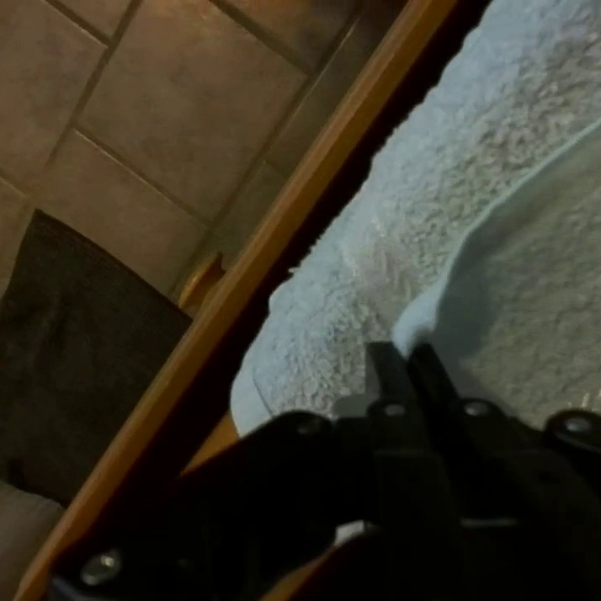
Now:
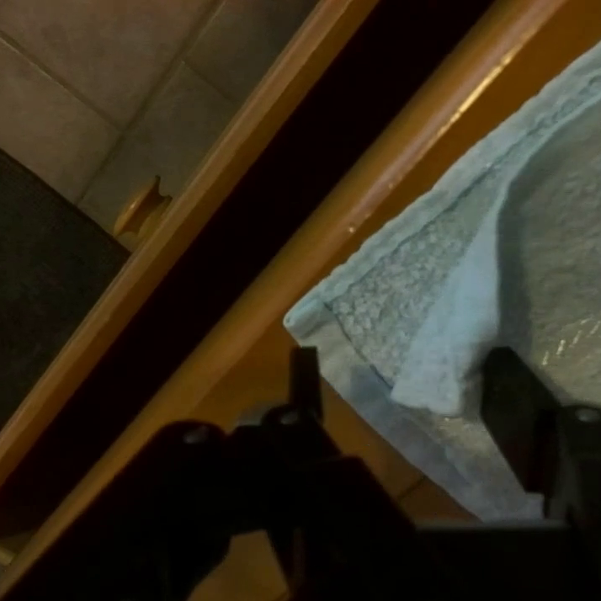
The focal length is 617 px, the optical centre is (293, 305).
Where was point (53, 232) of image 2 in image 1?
[146, 323]
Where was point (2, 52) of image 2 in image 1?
[105, 164]
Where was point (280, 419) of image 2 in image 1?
on the gripper
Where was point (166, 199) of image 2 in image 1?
[225, 272]
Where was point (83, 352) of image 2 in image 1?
[144, 418]
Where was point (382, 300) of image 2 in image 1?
moved
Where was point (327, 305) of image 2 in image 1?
moved
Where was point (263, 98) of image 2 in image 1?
[306, 169]
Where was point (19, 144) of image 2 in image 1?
[118, 243]
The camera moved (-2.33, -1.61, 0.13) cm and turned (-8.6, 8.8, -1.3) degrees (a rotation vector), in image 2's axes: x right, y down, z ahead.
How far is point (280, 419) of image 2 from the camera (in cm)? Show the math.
Same point in image 1: it moves with the camera, so can't triangulate
Depth: about 12.4 cm
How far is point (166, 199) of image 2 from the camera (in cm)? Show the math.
Same point in image 1: (225, 272)
Lens distortion: small
Corrected for the turn = (225, 272) rotated by (8.6, -8.8, 1.3) degrees = (126, 172)
Disparity in x = 126 - 166 = -40 px
Pixels from centre = 126 - 293 = -167 px
Depth = (focal length * move right - pixels from centre * move ahead) / disparity = (617 * (-2.33) - (-167) * 0.13) / (-40) = (-1437.61 - (-21.71)) / (-40) = -1415.9 / (-40) = 35.4 cm
